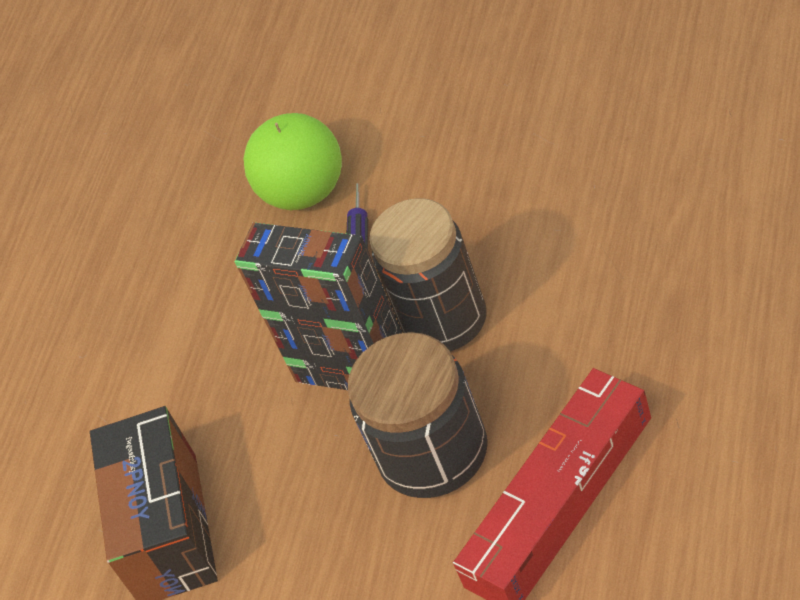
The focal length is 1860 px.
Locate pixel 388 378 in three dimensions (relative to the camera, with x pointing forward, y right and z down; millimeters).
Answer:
(1356, -8, 57)

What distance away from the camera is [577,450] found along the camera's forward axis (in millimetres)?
1358

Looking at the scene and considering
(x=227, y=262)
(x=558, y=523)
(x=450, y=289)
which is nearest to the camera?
(x=558, y=523)

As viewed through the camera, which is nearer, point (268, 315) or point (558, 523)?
point (558, 523)

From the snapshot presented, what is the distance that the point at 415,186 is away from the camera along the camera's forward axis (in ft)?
5.271

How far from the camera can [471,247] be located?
1550 mm

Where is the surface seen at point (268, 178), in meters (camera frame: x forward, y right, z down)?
(1.573, -0.111, -0.102)

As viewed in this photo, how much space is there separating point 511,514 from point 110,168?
22.78 inches

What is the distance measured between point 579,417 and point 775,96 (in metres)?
0.371

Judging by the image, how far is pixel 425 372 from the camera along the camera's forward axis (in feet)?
4.433

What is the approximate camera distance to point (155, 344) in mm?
1571

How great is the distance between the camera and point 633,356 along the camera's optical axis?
4.738 feet

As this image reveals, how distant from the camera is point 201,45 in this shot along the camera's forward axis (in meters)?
1.784

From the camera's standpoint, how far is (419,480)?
4.545 ft

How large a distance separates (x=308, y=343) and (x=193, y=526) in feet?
0.556

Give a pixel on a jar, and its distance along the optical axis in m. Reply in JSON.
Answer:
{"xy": [427, 272], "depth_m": 1.411}

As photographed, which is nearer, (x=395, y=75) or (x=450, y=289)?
(x=450, y=289)

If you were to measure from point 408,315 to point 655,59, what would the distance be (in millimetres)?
356
